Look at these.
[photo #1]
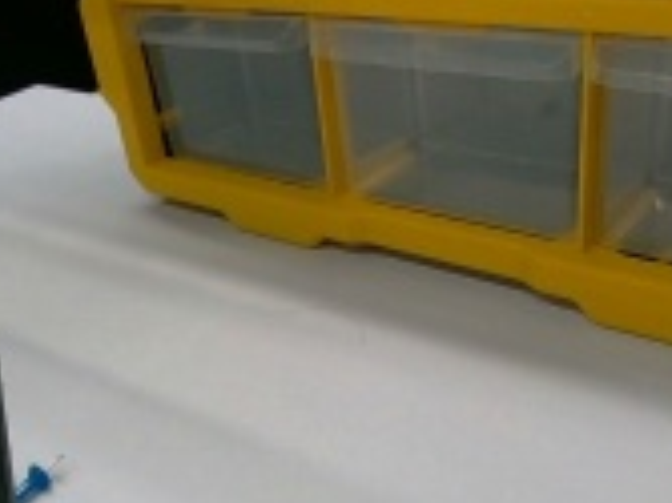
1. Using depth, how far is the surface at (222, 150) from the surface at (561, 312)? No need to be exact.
20 centimeters
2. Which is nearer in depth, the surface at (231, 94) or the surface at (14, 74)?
The surface at (231, 94)
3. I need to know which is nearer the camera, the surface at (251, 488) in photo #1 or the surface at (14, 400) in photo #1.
The surface at (251, 488) in photo #1
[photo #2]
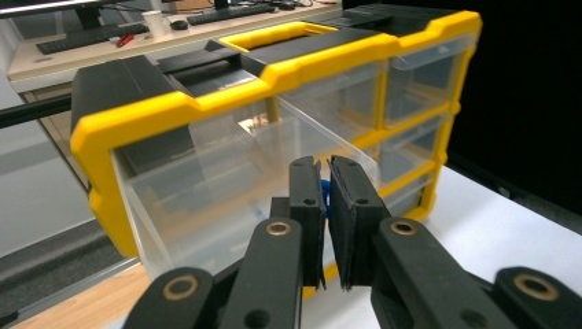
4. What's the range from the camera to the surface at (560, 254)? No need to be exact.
42 centimeters
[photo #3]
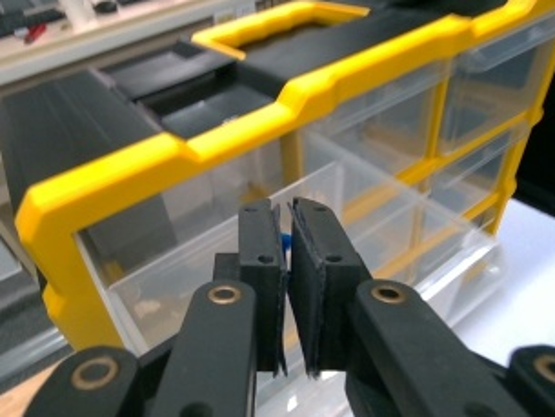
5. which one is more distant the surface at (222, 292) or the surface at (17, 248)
The surface at (17, 248)
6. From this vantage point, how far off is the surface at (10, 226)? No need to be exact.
128 centimeters
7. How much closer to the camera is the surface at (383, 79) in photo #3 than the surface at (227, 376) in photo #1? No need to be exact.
11 centimeters
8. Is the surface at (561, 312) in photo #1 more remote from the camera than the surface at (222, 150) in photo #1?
No
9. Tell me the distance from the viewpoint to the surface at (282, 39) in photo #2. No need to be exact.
34 centimeters
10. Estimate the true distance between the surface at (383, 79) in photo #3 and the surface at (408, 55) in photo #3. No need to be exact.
2 centimeters
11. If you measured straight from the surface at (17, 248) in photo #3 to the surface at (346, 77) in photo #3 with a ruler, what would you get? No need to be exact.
145 centimeters
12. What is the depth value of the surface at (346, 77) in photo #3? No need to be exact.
20 centimeters
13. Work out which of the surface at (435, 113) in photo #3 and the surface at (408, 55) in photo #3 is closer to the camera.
The surface at (408, 55) in photo #3
